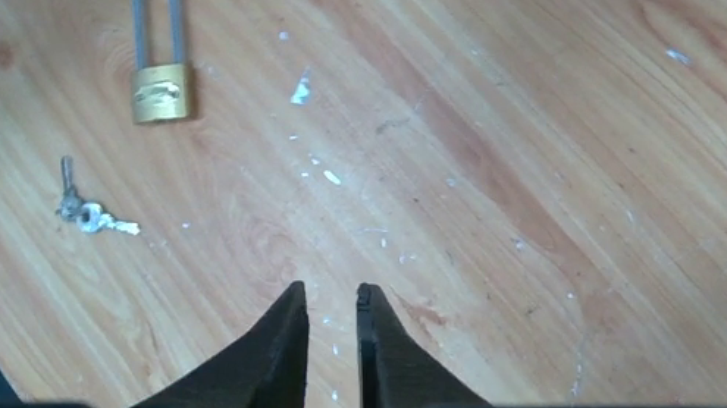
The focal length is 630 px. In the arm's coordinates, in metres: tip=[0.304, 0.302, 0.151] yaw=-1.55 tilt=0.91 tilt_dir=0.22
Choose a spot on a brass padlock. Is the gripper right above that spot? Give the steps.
Brass padlock: pixel (162, 81)
Going straight down, the gripper lands at: (427, 266)
Gap right in the picture ≈ -0.124 m
Gap up in the picture ≈ 0.087 m
Picture right, in the arm's axes = (cos(yaw), sin(yaw)) = (cos(-1.55), sin(-1.55)) = (0.021, -1.000)
Picture up, in the arm's axes = (-sin(yaw), cos(yaw)) = (1.000, 0.021)
Move = gap right * picture right + gap up * picture up = -0.124 * (0.021, -1.000) + 0.087 * (1.000, 0.021) = (0.084, 0.126) m
New position = tip + move = (0.304, 0.302) + (0.084, 0.126) = (0.388, 0.428) m
Distance to move = sqrt(0.084^2 + 0.126^2) = 0.151 m
Lined up (within 0.02 m)? 0.151 >= 0.02, so no
